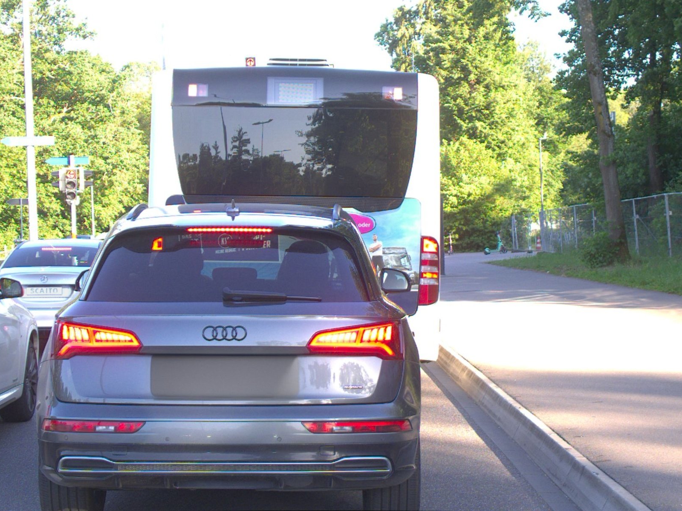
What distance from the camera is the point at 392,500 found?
7.06m

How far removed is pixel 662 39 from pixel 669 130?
17.3 ft

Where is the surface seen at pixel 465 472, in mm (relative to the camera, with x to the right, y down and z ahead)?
(797, 1376, 9358)

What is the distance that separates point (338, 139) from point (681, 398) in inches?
138

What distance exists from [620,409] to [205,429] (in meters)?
5.11

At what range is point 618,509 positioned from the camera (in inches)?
292

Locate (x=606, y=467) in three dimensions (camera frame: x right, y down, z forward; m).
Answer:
(1.51, 1.20, 8.34)

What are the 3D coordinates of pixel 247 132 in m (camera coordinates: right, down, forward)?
(-0.79, -1.03, 12.32)

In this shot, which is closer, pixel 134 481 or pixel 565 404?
pixel 134 481

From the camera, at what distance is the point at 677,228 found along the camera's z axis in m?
43.3

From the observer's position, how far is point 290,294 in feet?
22.1

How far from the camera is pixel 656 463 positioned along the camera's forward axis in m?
8.38

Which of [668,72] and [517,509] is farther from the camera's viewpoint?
[668,72]

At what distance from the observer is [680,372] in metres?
13.2

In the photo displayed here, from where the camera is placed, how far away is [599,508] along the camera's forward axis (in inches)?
308

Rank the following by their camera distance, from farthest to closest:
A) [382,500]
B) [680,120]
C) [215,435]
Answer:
[680,120] > [382,500] > [215,435]

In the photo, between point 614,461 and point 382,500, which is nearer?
point 382,500

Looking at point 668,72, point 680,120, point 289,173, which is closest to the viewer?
point 289,173

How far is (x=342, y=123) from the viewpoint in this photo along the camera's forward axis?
12.3 meters

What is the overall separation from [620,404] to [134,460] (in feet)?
18.1

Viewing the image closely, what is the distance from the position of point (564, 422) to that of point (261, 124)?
12.6ft

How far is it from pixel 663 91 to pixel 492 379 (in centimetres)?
3531

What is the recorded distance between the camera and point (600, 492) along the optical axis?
7.92 meters
